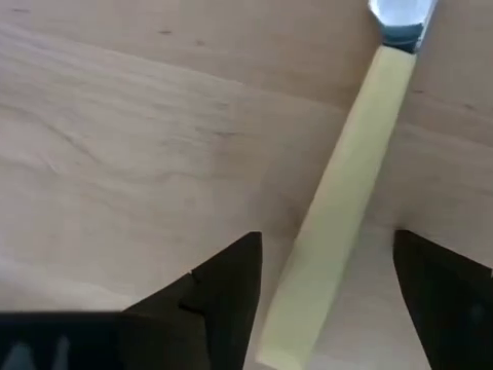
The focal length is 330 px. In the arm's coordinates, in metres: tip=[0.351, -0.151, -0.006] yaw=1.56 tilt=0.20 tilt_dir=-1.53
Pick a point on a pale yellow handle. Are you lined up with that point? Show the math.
Pale yellow handle: at (347, 185)
Spot straight below the gripper: (327, 243)
Offset right in the picture ≈ 0.006 m
Offset up in the picture ≈ 0.024 m
Picture right, in the arm's axes = (cos(yaw), sin(yaw)) = (cos(1.56), sin(1.56)) = (0.011, 1.000)
Picture up, in the arm's axes = (-sin(yaw), cos(yaw)) = (-1.000, 0.011)
Move = offset right × picture right + offset up × picture up = 0.006 × (0.011, 1.000) + 0.024 × (-1.000, 0.011) = (-0.024, 0.006) m
Target = tip + move = (0.351, -0.151) + (-0.024, 0.006) = (0.327, -0.145) m
Distance to move = √((-0.024)² + 0.006²) = 0.025 m
Lined up (within 0.02 m)? 0.025 ≥ 0.02, so no
